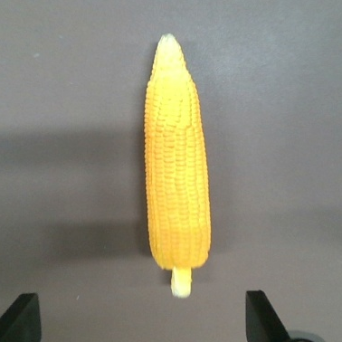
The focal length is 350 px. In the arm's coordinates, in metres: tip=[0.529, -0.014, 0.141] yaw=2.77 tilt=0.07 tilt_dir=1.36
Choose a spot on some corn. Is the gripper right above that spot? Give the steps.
Corn: pixel (176, 176)
Spot straight below the gripper: (149, 219)
Gap right in the image ≈ 0.020 m
Gap up in the image ≈ 0.036 m
Image right, in the arm's axes = (cos(yaw), sin(yaw)) = (cos(2.77), sin(2.77)) = (-0.932, 0.363)
Image up, in the arm's axes = (-sin(yaw), cos(yaw)) = (-0.363, -0.932)
Move = gap right * image right + gap up * image up = 0.020 * (-0.932, 0.363) + 0.036 * (-0.363, -0.932) = (-0.032, -0.026) m
Goal = tip + move = (0.529, -0.014) + (-0.032, -0.026) = (0.497, -0.040) m
Length of the move = sqrt((-0.032)^2 + (-0.026)^2) = 0.041 m
Lined up (within 0.02 m)? 0.041 >= 0.02, so no
